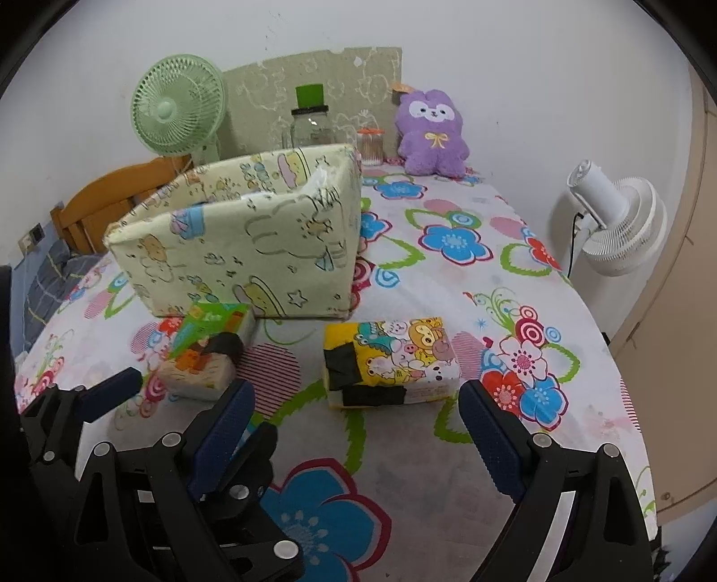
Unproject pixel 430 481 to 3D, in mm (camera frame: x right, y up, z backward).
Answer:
(38, -89, -117)

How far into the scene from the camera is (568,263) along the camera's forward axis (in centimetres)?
54.3

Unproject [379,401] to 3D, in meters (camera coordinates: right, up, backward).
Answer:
(0.012, -0.051, -0.142)

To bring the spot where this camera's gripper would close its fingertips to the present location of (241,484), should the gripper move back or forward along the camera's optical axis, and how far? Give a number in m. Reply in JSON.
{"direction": "back", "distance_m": 0.049}

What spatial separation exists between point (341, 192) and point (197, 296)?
5.25 inches

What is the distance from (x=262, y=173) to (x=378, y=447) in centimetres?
27.6

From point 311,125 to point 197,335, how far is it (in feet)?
1.426

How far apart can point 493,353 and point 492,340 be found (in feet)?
0.045

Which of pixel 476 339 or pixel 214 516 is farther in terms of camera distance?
pixel 476 339

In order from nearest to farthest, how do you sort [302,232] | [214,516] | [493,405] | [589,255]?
[214,516], [493,405], [302,232], [589,255]

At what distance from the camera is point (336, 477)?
12.2 centimetres

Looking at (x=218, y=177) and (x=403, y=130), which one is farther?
(x=403, y=130)

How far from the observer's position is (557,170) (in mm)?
519

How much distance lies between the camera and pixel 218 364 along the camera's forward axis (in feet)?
0.493

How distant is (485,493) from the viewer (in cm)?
10.7

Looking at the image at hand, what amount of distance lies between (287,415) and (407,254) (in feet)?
0.605

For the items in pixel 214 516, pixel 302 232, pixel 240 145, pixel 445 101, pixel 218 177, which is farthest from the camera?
pixel 240 145

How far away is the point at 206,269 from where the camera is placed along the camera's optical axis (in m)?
0.170

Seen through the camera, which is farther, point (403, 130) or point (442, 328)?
point (403, 130)

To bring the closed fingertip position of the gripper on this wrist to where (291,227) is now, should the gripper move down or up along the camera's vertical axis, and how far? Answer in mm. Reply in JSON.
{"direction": "up", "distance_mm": 81}

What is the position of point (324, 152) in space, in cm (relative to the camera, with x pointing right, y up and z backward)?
(-3.2, 15.5, -24.6)

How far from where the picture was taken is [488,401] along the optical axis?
0.286 feet

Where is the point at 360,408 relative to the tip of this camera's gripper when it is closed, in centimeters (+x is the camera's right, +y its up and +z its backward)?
(0.1, -2.2, -2.2)

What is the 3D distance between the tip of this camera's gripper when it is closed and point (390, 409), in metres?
0.036

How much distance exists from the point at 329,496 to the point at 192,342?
0.131 m

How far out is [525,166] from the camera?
53.6 cm

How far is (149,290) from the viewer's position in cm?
18.3
